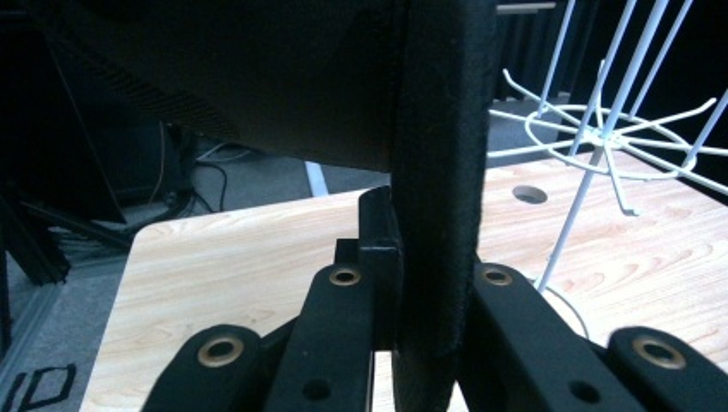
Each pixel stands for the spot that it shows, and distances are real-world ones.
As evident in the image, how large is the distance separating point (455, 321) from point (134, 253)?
48.7 centimetres

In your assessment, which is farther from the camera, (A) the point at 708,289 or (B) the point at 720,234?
(B) the point at 720,234

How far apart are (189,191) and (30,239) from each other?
22.21 inches

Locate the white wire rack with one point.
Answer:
(617,129)

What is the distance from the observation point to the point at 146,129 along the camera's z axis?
1.220m

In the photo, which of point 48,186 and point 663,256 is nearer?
point 663,256

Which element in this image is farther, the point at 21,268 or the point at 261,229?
the point at 21,268

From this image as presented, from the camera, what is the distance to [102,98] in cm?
113.2

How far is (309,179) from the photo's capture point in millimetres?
1637

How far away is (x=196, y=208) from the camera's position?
1.506 m

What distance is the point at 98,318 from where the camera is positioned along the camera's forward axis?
3.522 ft

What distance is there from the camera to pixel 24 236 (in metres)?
1.071

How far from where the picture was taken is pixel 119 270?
122.4cm

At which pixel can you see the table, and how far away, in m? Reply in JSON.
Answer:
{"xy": [215, 265], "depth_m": 0.434}

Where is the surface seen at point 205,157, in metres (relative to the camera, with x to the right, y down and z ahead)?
(-0.791, -0.246, 1.850)

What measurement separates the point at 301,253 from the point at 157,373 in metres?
0.188

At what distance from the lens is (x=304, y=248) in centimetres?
45.9

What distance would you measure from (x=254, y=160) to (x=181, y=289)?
1.500 m

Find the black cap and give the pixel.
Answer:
(344, 84)

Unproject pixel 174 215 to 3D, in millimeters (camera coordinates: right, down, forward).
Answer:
(-737, 35, 1440)
